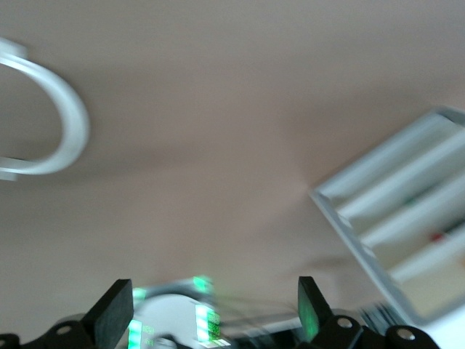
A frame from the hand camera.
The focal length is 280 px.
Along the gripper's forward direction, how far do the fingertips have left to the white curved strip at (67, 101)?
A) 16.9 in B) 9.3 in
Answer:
B
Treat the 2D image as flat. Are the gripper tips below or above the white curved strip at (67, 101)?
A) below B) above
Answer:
A
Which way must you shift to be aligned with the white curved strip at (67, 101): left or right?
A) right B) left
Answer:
B
